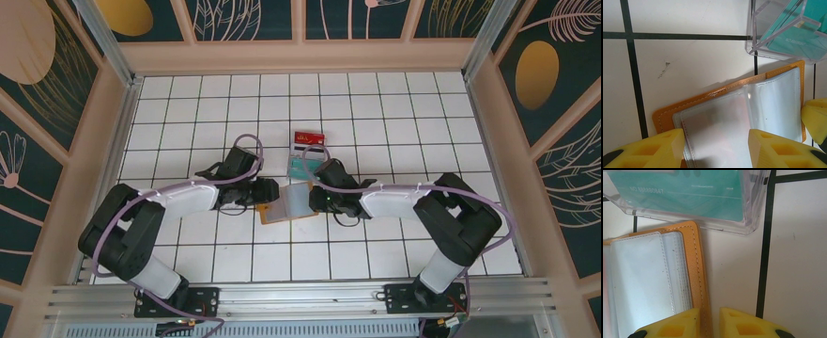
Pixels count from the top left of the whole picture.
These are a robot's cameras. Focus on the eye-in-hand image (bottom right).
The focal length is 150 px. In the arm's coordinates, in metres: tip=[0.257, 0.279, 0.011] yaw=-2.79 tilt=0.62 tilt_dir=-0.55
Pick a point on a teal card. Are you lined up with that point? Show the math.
Teal card: pixel (681, 192)
Going straight down, the gripper lands at: (710, 315)
Gap right in the image ≈ -0.004 m
Gap up in the image ≈ 0.068 m
Image right, in the arm's axes = (cos(yaw), sin(yaw)) = (cos(-2.79), sin(-2.79)) = (-0.939, -0.344)
Image up, in the arm's axes = (-sin(yaw), cos(yaw)) = (0.344, -0.939)
Move = gap right · image right + gap up · image up = -0.004 · (-0.939, -0.344) + 0.068 · (0.344, -0.939) = (0.027, -0.062) m
Target = tip + move = (0.257, 0.279) + (0.027, -0.062) = (0.284, 0.217) m
Length of the move = √(0.027² + (-0.062)²) = 0.068 m
Lined up (within 0.02 m)? 0.068 ≥ 0.02, so no
